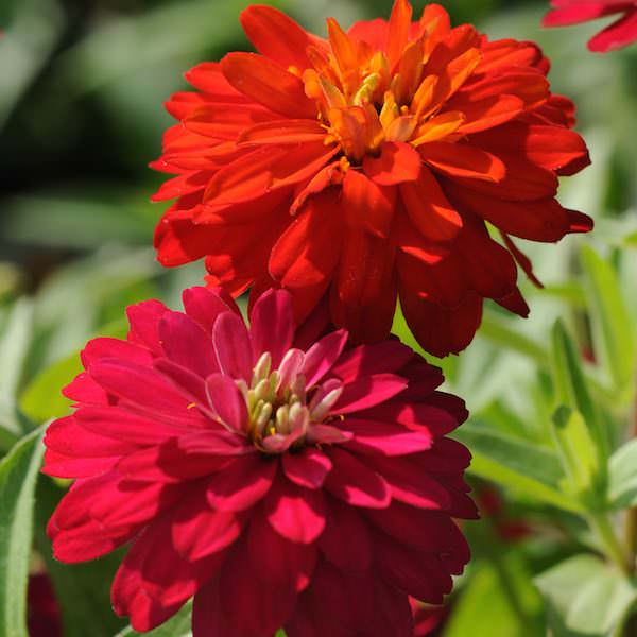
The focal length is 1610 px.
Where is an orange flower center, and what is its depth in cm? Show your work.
Pixel: (385, 91)
Edges: (307, 91), (464, 81)
Span in pixels = √((464 − 307)² + (91 − 81)²) = 157 px
Actual span ≈ 2.2 cm
Distance from the camera = focal length × actual span / span in pixels = 1610 × 2.2 / 157 = 22.6 cm
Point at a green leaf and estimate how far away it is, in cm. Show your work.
Pixel: (575, 388)
Edges: (553, 327), (605, 465)
Span in pixels = √((605 − 553)² + (465 − 327)²) = 147 px
Actual span ≈ 2.4 cm
Distance from the camera = focal length × actual span / span in pixels = 1610 × 2.4 / 147 = 26.3 cm
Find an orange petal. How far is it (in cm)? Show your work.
Pixel: (268, 84)
Edges: (224, 57), (315, 114)
Span in pixels = √((315 − 224)² + (114 − 57)²) = 107 px
Actual span ≈ 1.5 cm
Distance from the camera = focal length × actual span / span in pixels = 1610 × 1.5 / 107 = 22.6 cm
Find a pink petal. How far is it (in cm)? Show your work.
Pixel: (125, 425)
Edges: (73, 414), (195, 430)
Span in pixels = √((195 − 73)² + (430 − 414)²) = 123 px
Actual span ≈ 1.5 cm
Distance from the camera = focal length × actual span / span in pixels = 1610 × 1.5 / 123 = 19.6 cm
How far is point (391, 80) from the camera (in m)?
0.234
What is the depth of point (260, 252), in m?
0.216
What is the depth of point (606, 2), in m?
0.260
